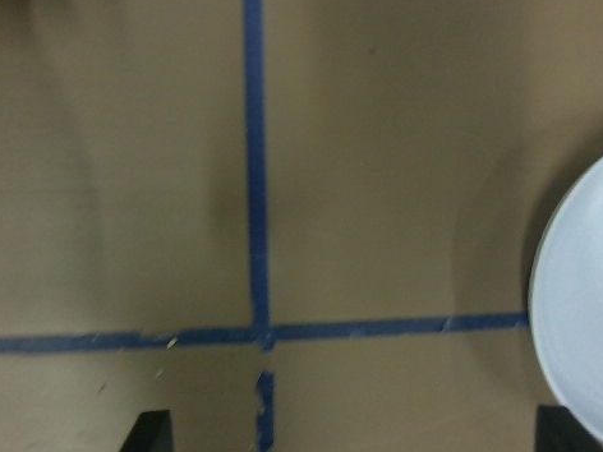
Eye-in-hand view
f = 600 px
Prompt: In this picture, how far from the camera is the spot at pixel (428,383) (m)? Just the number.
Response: 0.329

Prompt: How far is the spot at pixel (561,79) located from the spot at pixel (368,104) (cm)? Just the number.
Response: 11.0

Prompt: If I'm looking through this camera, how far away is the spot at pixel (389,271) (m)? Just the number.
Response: 0.313

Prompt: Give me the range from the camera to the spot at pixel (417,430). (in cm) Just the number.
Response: 33.1

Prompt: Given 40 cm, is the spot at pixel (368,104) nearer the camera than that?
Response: yes

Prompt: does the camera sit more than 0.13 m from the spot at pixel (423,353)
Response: yes

